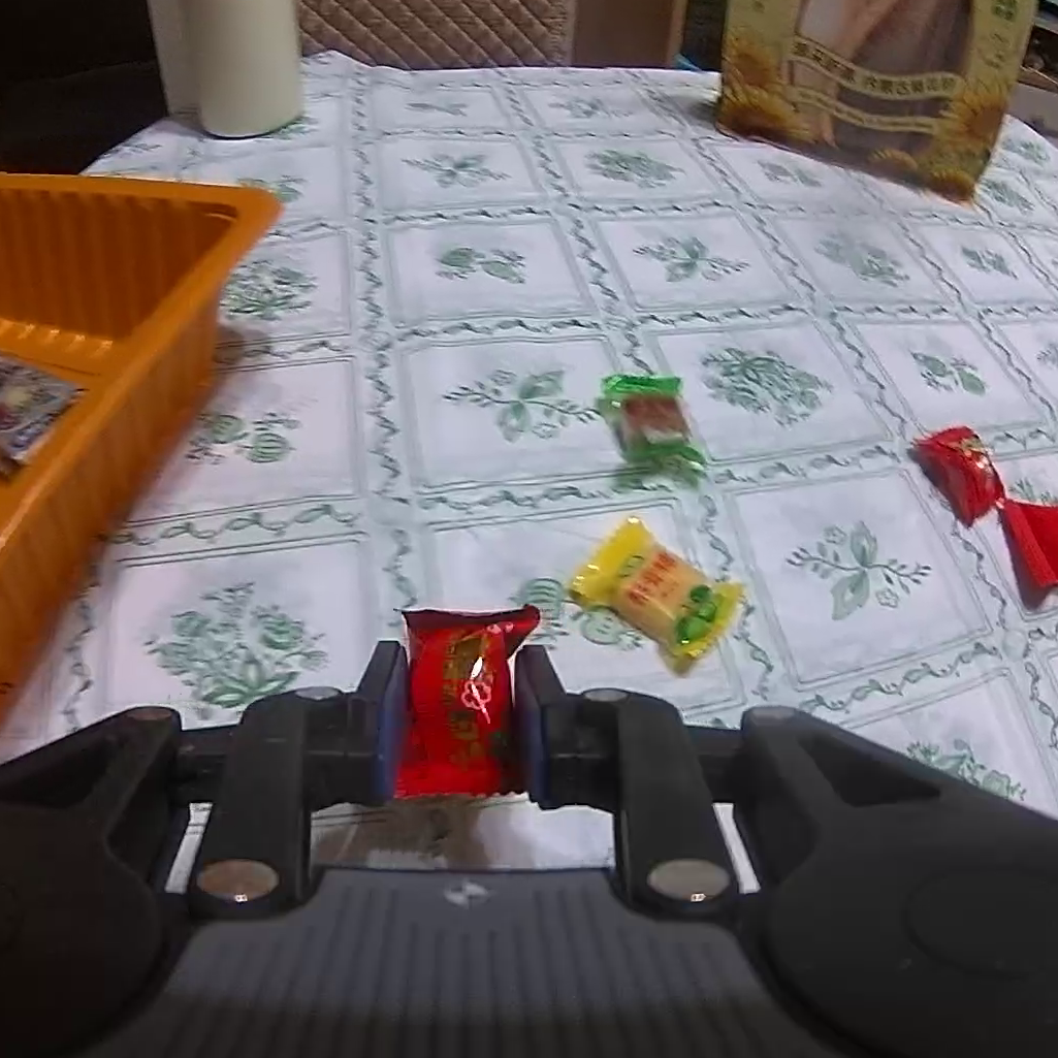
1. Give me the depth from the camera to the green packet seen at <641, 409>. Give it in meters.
It's 0.259 m away.
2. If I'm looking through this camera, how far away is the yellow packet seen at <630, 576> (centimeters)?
It's 21.8 cm away.
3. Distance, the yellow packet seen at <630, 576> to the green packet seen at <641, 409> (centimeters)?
Around 6.7 cm.
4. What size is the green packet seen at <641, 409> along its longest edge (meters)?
Approximately 0.035 m.
